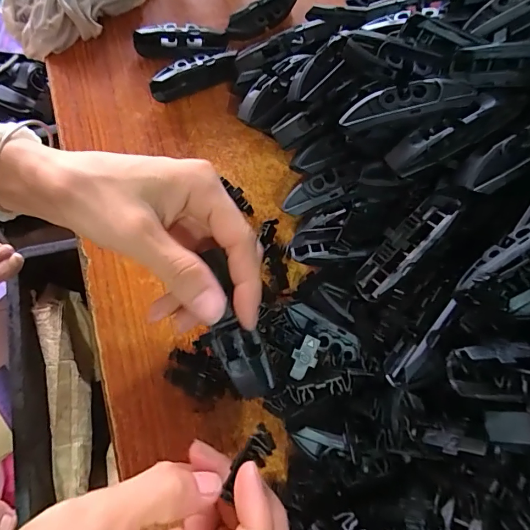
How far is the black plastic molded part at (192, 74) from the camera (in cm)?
31.2
